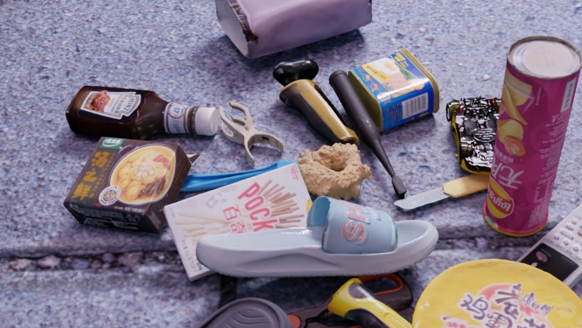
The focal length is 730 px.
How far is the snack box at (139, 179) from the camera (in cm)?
85.6
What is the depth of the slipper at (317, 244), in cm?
74.2
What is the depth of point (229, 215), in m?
0.787
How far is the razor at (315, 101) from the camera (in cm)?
93.7
